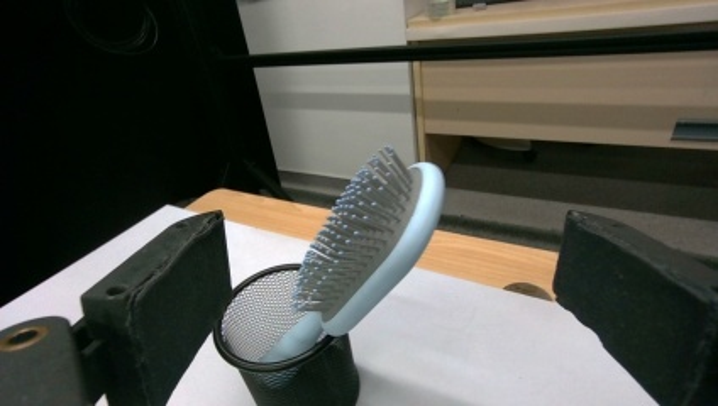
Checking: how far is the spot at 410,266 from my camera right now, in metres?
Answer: 0.166 m
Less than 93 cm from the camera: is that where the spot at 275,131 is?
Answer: no
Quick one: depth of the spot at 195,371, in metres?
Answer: 0.327 m
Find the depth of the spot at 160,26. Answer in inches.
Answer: 51.5 in
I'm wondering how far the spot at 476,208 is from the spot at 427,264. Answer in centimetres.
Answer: 117.4 cm
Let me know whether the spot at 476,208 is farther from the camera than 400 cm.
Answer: no
